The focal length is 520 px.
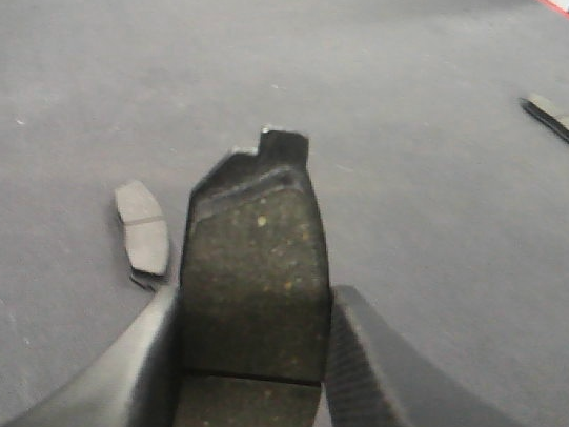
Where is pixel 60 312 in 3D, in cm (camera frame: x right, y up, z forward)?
(-15.8, -7.0, 36.3)

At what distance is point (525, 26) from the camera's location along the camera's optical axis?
863mm

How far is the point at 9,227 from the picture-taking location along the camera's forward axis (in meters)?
0.40

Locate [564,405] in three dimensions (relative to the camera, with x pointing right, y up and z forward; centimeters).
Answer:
(20.1, -13.8, 39.5)

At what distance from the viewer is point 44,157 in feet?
1.52

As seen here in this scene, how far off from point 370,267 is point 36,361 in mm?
263

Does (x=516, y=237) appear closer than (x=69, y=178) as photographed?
No

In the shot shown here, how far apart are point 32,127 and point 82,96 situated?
0.07 metres

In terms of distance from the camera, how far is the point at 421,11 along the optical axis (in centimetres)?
84.2

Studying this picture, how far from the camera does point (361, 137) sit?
57.1cm

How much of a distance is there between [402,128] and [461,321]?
24.8cm

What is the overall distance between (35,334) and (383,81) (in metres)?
0.50

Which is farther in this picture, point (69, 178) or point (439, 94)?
point (439, 94)

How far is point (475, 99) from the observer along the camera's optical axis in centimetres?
66.9

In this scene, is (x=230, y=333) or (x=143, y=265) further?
(x=143, y=265)

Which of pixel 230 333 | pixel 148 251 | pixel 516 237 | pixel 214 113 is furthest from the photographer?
pixel 214 113

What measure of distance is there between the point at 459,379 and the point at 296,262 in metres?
0.32

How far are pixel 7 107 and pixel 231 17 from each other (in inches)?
13.56

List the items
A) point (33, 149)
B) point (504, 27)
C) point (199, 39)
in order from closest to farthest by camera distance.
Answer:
point (33, 149) < point (199, 39) < point (504, 27)

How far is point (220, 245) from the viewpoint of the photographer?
0.382 feet

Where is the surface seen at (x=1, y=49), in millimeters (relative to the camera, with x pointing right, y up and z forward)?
(-321, 186, 570)

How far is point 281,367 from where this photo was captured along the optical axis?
0.12 metres

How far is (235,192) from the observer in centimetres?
11.9
